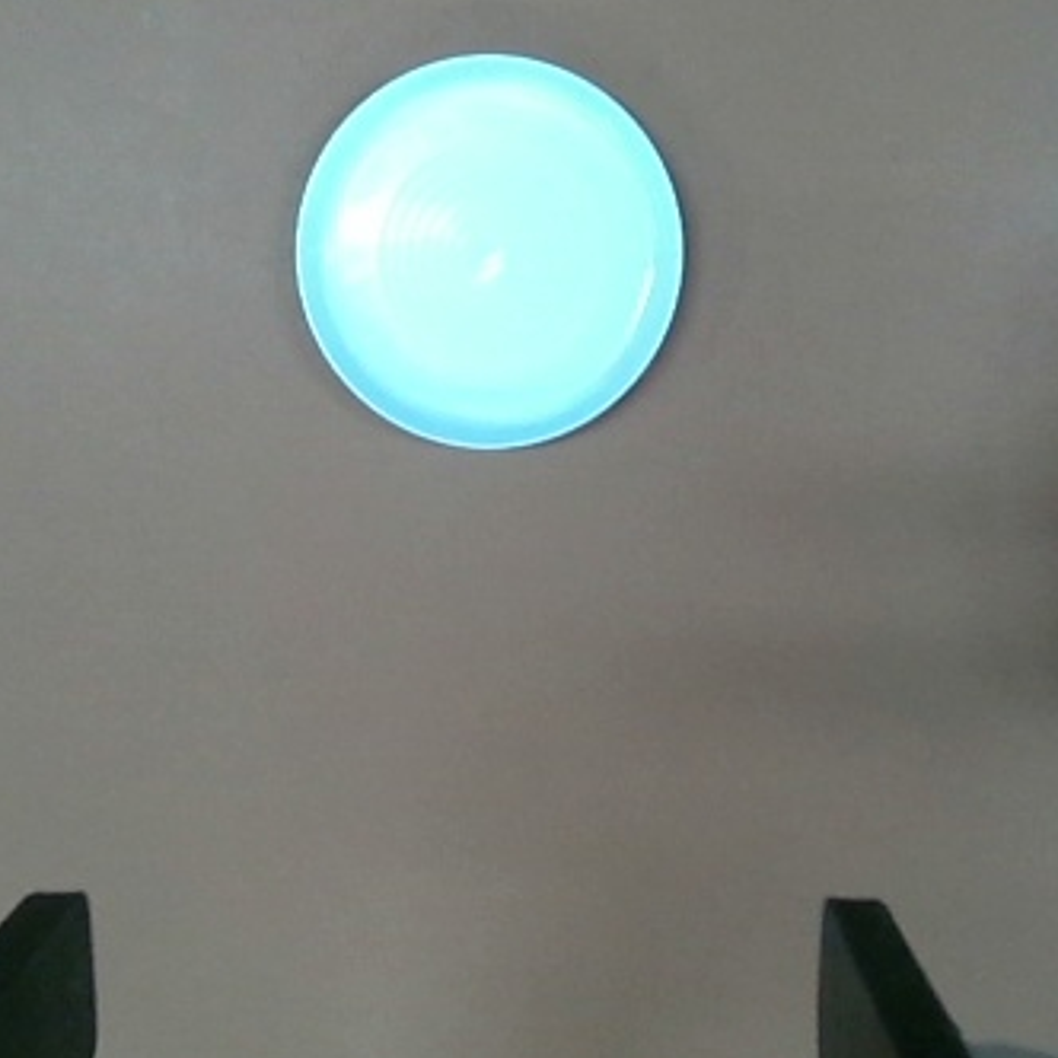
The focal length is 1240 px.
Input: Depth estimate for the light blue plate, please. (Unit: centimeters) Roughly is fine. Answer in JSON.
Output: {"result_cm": 60}
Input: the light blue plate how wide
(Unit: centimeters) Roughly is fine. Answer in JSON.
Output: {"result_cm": 19}
